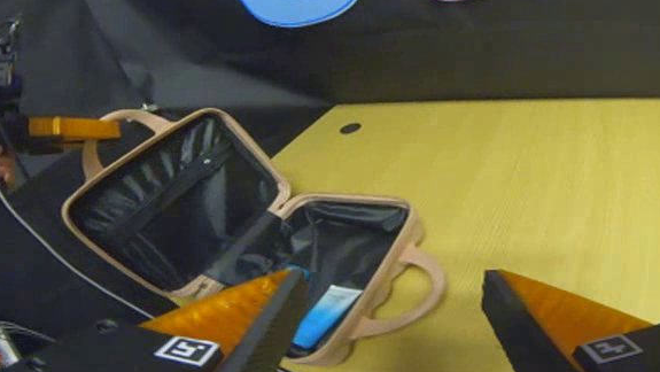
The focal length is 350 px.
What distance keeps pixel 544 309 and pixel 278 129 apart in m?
0.932

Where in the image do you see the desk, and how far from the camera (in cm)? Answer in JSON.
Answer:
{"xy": [624, 226], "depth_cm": 33.1}

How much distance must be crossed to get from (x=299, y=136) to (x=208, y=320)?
0.863 meters

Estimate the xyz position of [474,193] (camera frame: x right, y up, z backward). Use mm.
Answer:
(227, -16, -518)

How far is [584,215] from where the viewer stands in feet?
1.254

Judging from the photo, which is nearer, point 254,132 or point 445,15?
point 445,15

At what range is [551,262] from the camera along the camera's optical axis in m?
0.357

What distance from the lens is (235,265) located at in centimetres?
48.7

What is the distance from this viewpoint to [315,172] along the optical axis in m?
0.755

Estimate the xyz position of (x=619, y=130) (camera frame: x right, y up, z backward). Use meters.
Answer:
(0.522, 0.107, -0.457)

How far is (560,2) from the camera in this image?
1.330ft

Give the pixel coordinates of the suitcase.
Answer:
[186, 203]

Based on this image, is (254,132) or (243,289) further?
(254,132)

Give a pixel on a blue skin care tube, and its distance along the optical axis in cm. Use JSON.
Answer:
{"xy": [327, 309], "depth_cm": 42.0}

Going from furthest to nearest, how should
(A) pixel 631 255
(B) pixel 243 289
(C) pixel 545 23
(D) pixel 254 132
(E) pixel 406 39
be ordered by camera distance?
(D) pixel 254 132 → (E) pixel 406 39 → (C) pixel 545 23 → (A) pixel 631 255 → (B) pixel 243 289

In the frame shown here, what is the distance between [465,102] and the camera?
730 millimetres

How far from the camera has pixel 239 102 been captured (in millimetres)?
897

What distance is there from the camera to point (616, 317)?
3.06 inches

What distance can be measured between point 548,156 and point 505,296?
498 mm

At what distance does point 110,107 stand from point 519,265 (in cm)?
104.1
